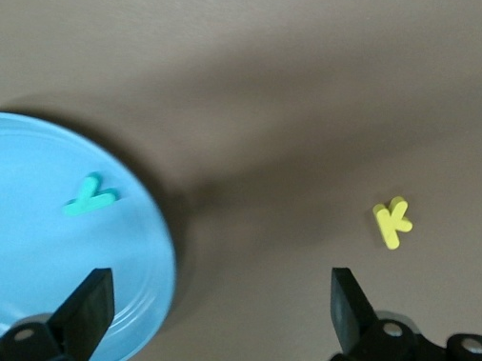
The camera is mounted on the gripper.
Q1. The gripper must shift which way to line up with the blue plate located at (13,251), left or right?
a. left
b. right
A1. a

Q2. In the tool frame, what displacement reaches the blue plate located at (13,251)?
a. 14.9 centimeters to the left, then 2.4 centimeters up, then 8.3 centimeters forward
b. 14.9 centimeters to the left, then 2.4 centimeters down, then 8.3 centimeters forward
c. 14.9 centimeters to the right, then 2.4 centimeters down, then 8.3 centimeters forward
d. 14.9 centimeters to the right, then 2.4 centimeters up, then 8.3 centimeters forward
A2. b

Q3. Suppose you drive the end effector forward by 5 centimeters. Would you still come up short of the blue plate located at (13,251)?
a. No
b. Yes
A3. b

